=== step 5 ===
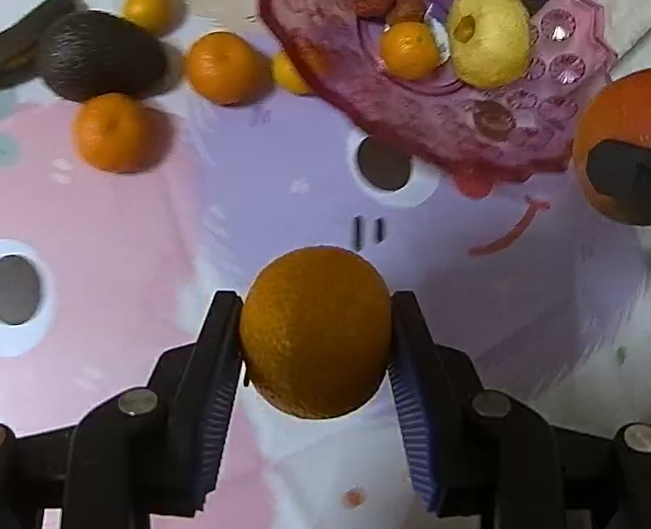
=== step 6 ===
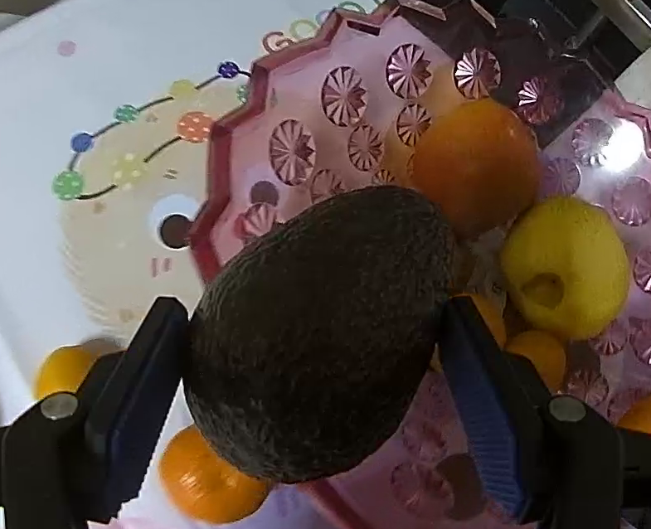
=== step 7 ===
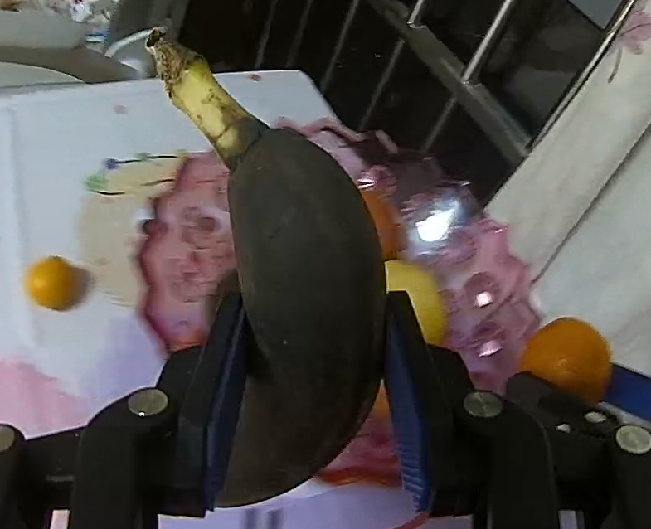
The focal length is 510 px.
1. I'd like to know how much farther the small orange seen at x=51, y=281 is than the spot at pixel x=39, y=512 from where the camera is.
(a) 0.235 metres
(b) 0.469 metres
a
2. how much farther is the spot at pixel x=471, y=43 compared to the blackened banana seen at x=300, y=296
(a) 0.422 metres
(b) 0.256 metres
a
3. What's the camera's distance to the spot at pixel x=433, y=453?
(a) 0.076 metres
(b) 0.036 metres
a
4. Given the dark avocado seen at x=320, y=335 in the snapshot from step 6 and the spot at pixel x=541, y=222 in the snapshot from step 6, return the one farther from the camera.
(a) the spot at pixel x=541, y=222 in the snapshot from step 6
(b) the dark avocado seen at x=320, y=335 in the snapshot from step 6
a
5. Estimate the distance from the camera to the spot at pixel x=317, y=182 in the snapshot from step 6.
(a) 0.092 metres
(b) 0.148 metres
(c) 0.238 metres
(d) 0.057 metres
c
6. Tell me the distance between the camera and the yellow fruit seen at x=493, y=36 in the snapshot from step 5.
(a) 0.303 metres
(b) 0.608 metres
a
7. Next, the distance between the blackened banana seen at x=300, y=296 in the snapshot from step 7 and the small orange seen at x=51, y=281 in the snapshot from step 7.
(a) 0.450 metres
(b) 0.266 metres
b
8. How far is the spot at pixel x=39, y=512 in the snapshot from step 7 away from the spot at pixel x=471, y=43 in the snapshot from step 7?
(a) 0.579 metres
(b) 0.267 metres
a
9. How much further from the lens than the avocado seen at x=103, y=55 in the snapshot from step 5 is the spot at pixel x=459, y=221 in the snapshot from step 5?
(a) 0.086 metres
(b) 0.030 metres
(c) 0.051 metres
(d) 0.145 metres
a
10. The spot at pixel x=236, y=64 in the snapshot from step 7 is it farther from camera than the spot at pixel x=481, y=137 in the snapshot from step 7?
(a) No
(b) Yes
b
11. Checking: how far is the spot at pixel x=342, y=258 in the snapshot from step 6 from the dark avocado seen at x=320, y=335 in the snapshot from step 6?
0.017 metres.
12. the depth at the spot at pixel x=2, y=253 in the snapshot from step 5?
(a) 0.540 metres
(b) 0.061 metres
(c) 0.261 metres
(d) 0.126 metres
c
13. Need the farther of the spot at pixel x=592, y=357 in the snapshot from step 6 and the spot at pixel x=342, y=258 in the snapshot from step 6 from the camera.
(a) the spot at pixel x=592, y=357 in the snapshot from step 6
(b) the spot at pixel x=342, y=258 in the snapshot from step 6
a
